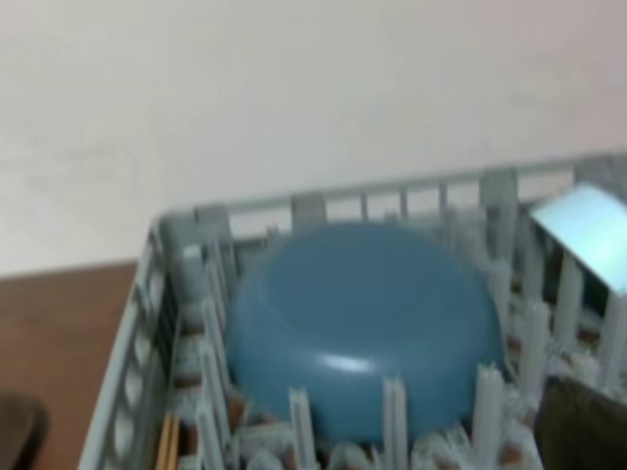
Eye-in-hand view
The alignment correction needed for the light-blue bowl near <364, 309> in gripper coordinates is 7 centimetres right and 13 centimetres down.
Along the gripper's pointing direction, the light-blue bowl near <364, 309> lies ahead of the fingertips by 23 centimetres.
